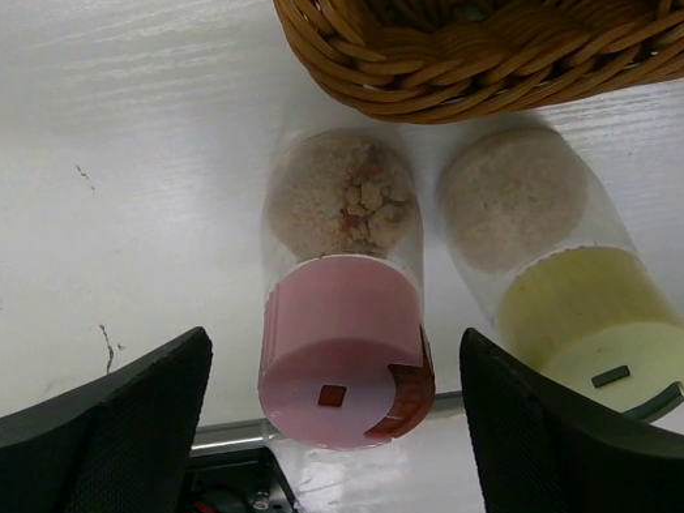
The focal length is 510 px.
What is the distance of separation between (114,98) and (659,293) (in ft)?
0.626

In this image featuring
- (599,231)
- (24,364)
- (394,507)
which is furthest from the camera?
(394,507)

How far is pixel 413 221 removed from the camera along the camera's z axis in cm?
19.0

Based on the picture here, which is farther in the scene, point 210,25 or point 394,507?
point 394,507

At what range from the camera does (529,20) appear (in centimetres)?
14.9

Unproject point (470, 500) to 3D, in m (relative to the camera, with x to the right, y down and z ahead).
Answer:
(0.092, 0.174, 0.356)

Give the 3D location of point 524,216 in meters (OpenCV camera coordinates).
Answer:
(0.059, -0.013, 0.165)

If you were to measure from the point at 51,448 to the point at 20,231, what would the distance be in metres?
0.184

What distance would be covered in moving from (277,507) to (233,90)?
28.8cm

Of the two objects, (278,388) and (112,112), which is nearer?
(278,388)

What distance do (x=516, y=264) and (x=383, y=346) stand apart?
5.7 cm

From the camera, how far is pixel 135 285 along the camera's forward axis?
0.794ft

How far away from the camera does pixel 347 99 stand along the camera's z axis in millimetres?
133

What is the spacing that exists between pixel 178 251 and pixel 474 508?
0.283 m

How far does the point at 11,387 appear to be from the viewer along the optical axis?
0.282 m

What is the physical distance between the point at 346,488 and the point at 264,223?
0.215m

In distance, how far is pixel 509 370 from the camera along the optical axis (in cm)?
10.5

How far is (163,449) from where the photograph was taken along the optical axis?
0.373 ft

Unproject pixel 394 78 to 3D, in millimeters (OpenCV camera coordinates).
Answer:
(14, -45, 132)

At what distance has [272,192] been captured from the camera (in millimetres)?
213

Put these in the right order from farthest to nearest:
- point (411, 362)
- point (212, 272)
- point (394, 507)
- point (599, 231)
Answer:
point (394, 507), point (212, 272), point (599, 231), point (411, 362)

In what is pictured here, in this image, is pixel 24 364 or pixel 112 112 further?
pixel 24 364

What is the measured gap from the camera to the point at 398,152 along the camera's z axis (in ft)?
0.676
